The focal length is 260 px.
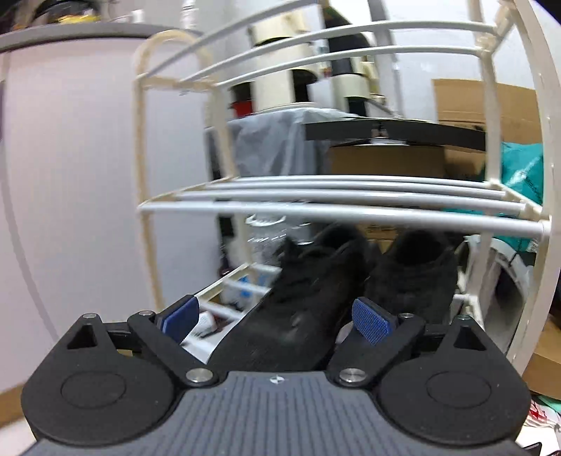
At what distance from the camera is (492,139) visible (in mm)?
234

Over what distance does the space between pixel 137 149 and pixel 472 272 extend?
516mm

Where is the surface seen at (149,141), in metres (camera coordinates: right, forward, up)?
(-0.269, 0.470, 0.203)

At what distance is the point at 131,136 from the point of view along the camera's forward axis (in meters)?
0.435

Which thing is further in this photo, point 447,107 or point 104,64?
point 447,107

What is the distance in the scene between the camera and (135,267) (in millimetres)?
491

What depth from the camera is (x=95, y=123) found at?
14.56 inches

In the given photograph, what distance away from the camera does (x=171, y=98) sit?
1.591 feet

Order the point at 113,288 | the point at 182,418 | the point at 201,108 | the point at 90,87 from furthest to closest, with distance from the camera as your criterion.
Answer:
the point at 201,108, the point at 113,288, the point at 90,87, the point at 182,418

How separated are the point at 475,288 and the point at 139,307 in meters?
0.649

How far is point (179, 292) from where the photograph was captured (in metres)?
0.584

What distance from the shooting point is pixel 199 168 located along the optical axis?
581 millimetres

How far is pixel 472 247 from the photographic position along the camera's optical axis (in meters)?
0.358

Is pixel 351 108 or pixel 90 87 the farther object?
pixel 351 108

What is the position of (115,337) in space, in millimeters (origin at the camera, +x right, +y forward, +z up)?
(-56, 73, -34)

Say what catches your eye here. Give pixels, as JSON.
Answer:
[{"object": "teal bag", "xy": [522, 175]}, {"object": "black shoe", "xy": [302, 302]}, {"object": "white shoe rack", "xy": [351, 207]}]

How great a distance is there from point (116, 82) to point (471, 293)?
2.460 feet

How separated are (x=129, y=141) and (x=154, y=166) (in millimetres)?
80
